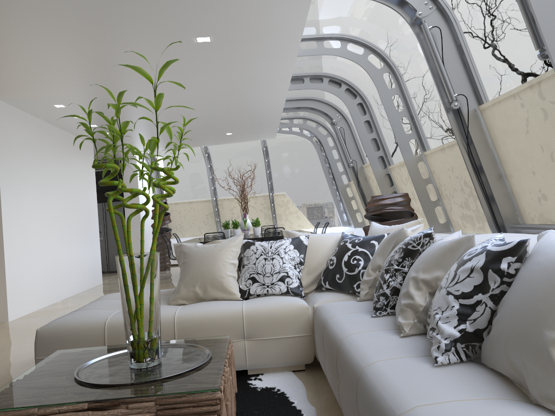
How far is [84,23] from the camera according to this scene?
13.9 feet

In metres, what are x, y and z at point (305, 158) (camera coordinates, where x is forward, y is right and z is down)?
(12.27, 0.71, -1.25)

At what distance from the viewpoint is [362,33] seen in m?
5.72

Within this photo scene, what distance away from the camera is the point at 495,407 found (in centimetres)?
135

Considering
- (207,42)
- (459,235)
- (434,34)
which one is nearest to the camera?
(459,235)

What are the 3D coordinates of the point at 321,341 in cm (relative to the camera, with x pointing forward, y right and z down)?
(286, 26, 80)

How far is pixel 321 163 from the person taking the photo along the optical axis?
39.3 feet

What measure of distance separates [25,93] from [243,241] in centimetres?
410

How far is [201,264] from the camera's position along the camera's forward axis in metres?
3.63

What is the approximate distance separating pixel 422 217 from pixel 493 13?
138 inches

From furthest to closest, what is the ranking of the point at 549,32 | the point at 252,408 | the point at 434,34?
the point at 434,34
the point at 549,32
the point at 252,408

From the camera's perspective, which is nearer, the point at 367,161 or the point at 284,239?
the point at 284,239

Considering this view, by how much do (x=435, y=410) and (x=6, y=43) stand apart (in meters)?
4.86

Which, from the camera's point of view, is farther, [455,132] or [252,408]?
[455,132]

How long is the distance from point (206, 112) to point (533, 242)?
249 inches

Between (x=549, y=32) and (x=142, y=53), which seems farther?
(x=142, y=53)

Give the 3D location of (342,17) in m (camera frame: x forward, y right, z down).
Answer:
(5.36, 0.72, -2.13)

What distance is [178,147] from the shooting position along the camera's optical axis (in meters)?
2.21

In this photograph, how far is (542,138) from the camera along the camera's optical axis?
360 cm

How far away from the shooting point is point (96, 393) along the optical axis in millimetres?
1896

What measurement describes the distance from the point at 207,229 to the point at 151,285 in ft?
36.3

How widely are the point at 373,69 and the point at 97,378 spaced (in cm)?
498

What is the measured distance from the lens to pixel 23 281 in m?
6.62
